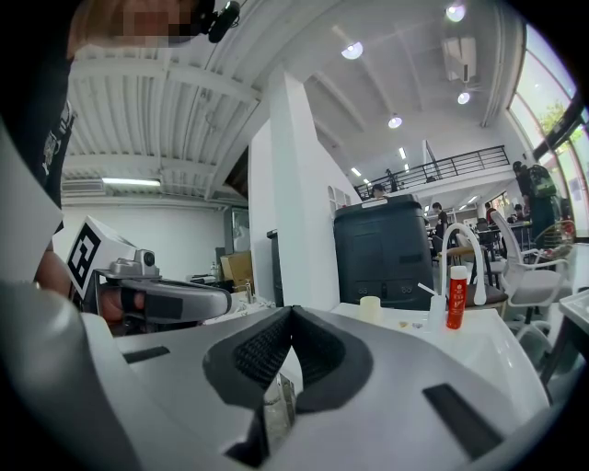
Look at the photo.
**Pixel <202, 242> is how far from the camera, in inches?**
131.8 in from the camera.

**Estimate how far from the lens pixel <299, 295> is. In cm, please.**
I'd say 62.7 cm.

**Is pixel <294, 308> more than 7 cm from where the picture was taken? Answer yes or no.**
yes

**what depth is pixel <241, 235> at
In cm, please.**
Depth: 229.1 cm.

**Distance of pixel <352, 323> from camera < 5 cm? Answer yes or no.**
no

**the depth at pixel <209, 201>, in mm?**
Estimated at 3286 mm.

